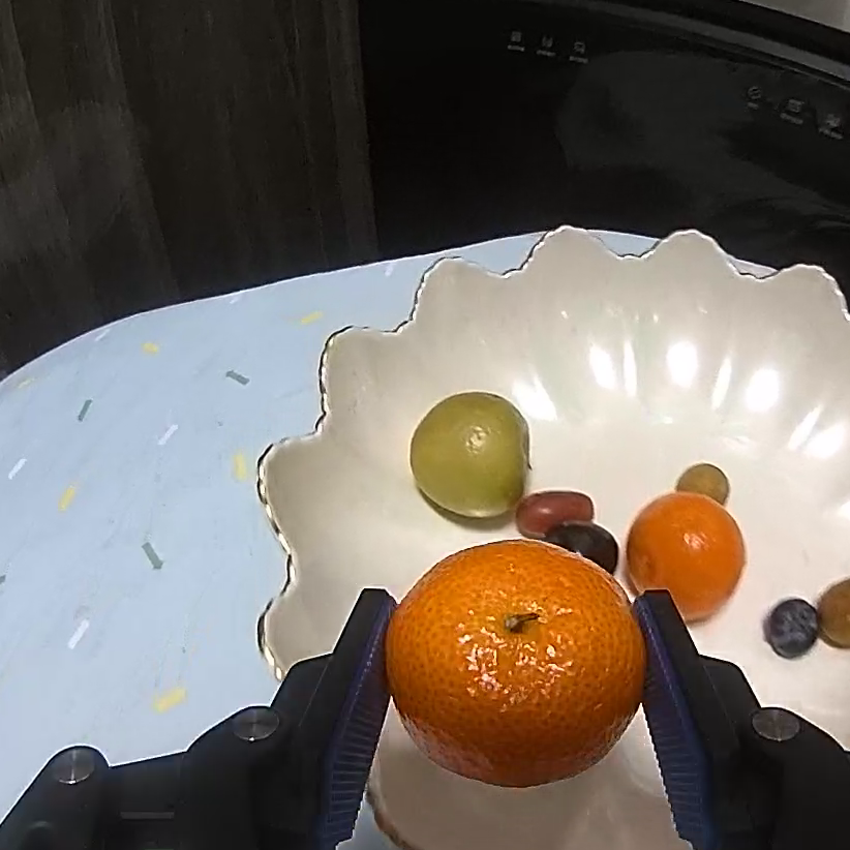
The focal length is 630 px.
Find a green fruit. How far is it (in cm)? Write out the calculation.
Location: (471, 454)
Endpoints: (469, 391), (469, 521)
Size in the image = 521 - 391 = 130 px
Actual size ≈ 5.0 cm
Depth = focal length * actual size / size in the image = 630 * 5.0 / 130 = 24.2 cm
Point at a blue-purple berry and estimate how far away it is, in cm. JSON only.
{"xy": [793, 627], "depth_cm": 20.7}
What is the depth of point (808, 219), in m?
0.391
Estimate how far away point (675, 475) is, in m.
0.272
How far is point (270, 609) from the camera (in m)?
0.164
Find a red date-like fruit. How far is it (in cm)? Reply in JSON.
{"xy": [558, 511], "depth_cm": 23.8}
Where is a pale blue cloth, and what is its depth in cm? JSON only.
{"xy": [109, 485], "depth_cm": 26.6}
